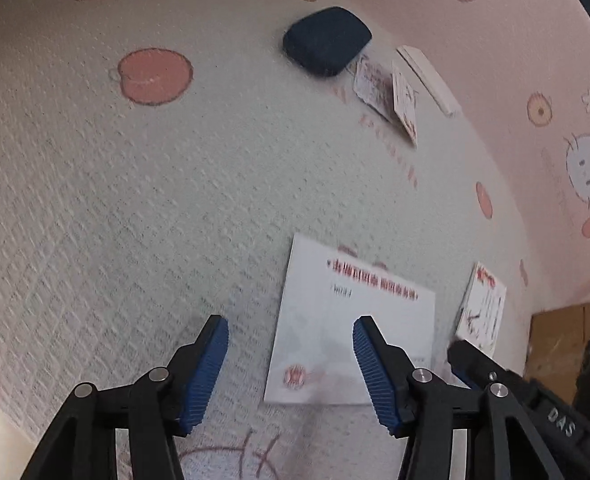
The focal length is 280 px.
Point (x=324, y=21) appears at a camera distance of 20 centimeters.
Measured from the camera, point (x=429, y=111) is 31 centimeters away.
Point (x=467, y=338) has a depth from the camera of 20 centimeters.
